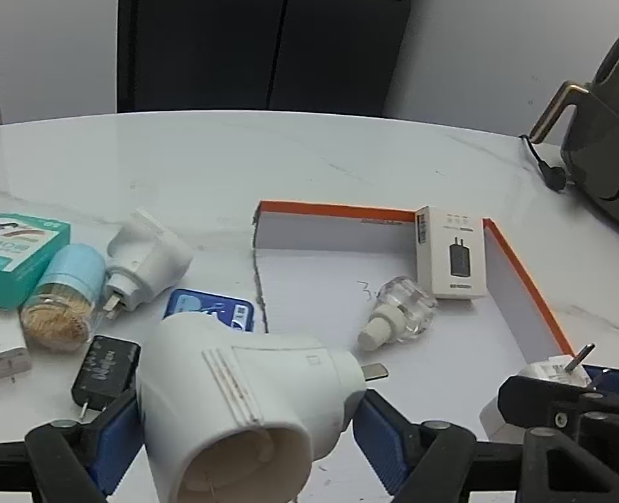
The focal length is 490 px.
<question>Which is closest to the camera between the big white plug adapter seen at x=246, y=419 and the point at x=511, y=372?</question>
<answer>the big white plug adapter seen at x=246, y=419</answer>
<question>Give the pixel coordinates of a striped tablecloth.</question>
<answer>no striped tablecloth visible</answer>
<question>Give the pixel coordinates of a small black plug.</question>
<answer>x=105, y=373</answer>
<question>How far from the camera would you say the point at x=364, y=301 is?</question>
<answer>15.9 inches</answer>
